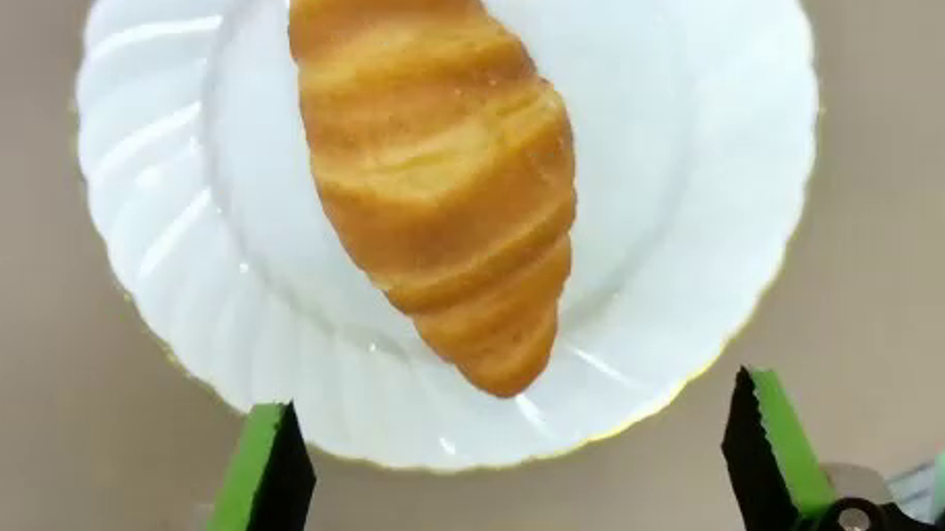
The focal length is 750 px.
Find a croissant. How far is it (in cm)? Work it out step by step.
Pixel: (435, 122)
Edges: (313, 174), (568, 130)
Apparent span = √((568 − 313)² + (174 − 130)²) = 259 px
Real span ≈ 6.7 cm
Depth = focal length × real span / apparent span = 750 × 6.7 / 259 = 19.4 cm
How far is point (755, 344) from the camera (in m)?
0.256
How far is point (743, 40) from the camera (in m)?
0.209
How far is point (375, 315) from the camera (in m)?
0.233
